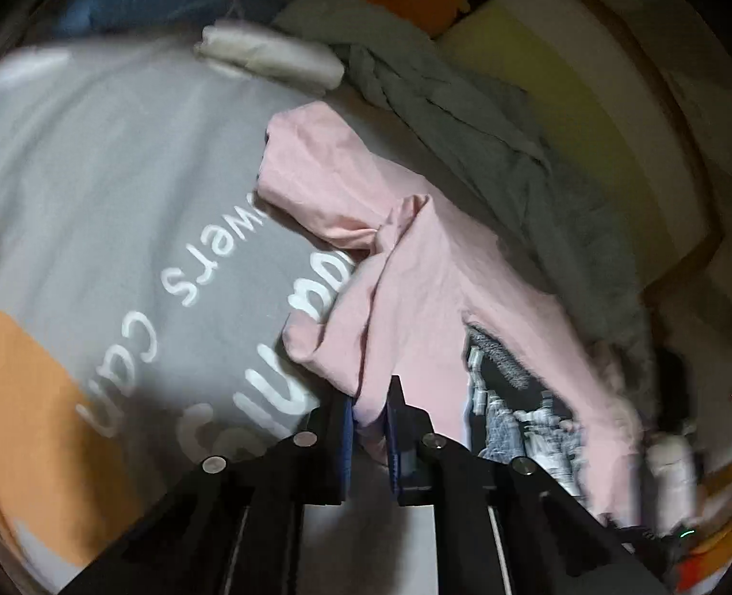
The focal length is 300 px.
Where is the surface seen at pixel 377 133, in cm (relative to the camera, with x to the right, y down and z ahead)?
(1.6, -21.7, 34.6)

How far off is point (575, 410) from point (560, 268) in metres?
0.35

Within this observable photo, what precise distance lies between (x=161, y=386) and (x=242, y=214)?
3.52 inches

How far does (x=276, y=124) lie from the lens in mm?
185

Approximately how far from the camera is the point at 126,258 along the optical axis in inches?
3.29

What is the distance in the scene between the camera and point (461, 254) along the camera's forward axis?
0.27m

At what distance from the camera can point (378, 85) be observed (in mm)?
447

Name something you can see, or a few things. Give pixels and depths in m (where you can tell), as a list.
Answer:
- pink T-shirt (414, 285): 0.149 m
- white folded cloth (270, 59)
- crumpled grey blanket (487, 146): 0.514 m
- grey bed sheet (126, 178): 0.096 m

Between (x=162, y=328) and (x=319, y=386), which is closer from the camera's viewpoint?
(x=162, y=328)

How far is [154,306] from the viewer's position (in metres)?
0.08

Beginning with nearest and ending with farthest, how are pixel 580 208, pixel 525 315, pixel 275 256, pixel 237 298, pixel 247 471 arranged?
1. pixel 247 471
2. pixel 237 298
3. pixel 275 256
4. pixel 525 315
5. pixel 580 208

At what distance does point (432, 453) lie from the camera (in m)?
0.07

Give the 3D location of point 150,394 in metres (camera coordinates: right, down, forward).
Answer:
(-0.067, 0.030, 0.070)

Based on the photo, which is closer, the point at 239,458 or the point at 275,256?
the point at 239,458

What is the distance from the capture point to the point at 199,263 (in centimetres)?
10.4

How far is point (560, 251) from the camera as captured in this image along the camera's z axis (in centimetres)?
50.2

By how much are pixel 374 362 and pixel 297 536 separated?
72mm

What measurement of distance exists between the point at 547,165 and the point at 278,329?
2.337ft
